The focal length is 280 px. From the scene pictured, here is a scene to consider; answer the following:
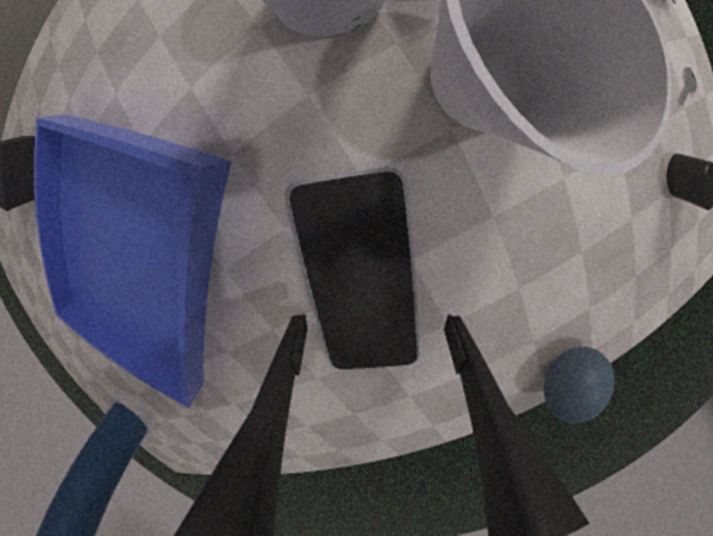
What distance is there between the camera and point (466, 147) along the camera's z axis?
14.5 cm

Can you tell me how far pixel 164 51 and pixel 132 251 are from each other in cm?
16.2

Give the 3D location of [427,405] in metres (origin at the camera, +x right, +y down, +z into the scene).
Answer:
(0.065, 0.126, 0.236)

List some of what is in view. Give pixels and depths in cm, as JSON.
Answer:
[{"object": "cup", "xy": [557, 76], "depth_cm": 9.2}, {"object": "tray", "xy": [129, 244], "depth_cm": 18.7}, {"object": "ball", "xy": [579, 385], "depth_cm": 15.4}, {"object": "phone", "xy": [359, 265], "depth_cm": 17.3}]

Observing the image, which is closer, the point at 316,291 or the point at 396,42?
the point at 396,42

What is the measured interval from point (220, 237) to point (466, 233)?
0.163 m

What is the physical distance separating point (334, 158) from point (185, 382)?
0.221 m

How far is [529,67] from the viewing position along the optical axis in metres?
0.108

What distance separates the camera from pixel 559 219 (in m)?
0.155

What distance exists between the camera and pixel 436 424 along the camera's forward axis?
0.819 feet

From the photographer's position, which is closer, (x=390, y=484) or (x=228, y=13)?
(x=228, y=13)

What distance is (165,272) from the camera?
0.195 metres

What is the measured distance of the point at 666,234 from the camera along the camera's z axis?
14.4 centimetres

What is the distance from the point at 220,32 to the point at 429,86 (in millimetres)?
135

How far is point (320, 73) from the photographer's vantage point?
0.437 feet

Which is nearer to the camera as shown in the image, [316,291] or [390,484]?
[316,291]

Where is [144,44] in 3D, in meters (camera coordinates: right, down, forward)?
(-0.155, -0.164, 0.120)

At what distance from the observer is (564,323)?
0.620 feet
